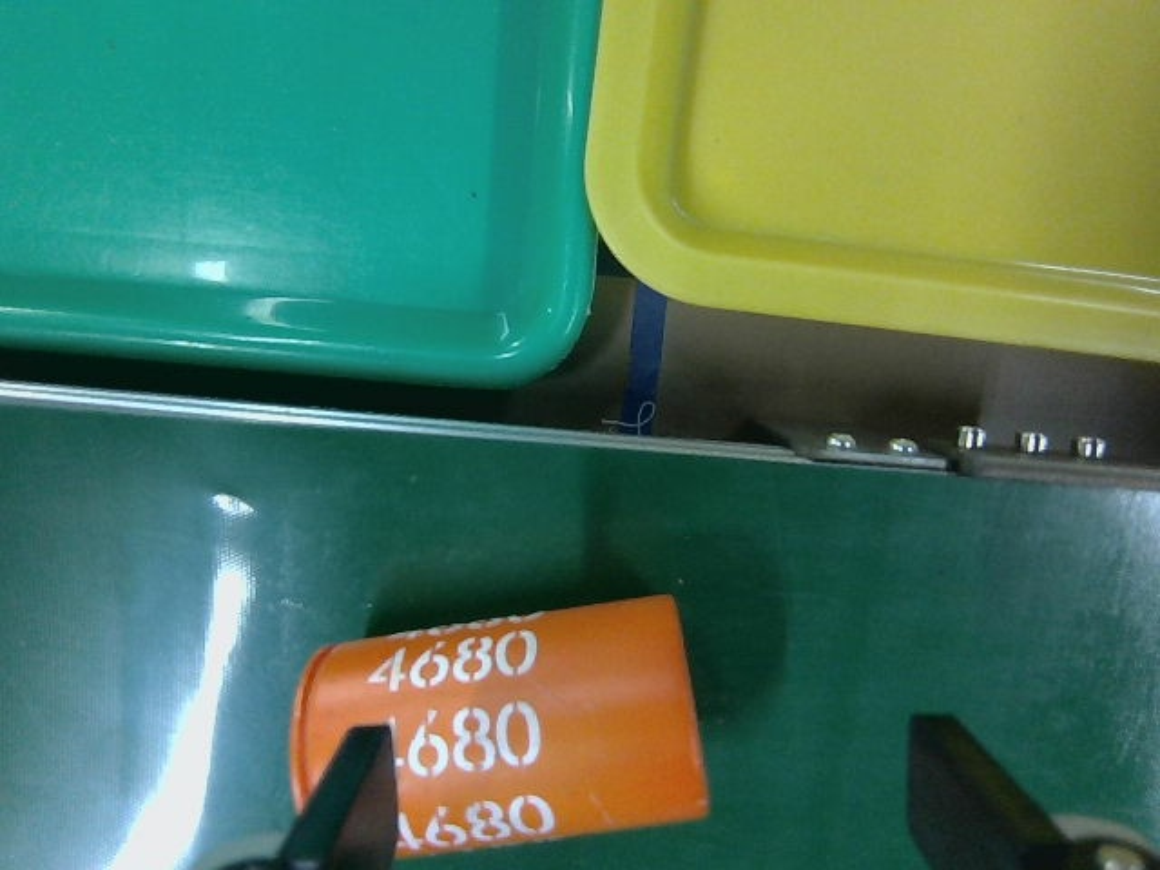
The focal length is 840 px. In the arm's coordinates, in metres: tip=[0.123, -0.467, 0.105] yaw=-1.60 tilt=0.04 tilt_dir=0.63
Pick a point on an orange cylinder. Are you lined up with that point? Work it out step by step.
Orange cylinder: pixel (546, 725)
Where the gripper would land: (644, 730)
Gap right in the image ≈ -0.020 m
Gap up in the image ≈ 0.000 m
Image right, in the arm's axes = (cos(yaw), sin(yaw)) = (cos(-1.60), sin(-1.60)) = (-0.029, -1.000)
Image up, in the arm's axes = (-sin(yaw), cos(yaw)) = (1.000, -0.029)
Move = gap right * image right + gap up * image up = -0.020 * (-0.029, -1.000) + 0.000 * (1.000, -0.029) = (0.001, 0.020) m
New position = tip + move = (0.123, -0.467) + (0.001, 0.020) = (0.124, -0.447) m
Length of the move = sqrt(0.001^2 + 0.020^2) = 0.02002 m
Lined up (within 0.02 m)? 0.02002 >= 0.02, so no
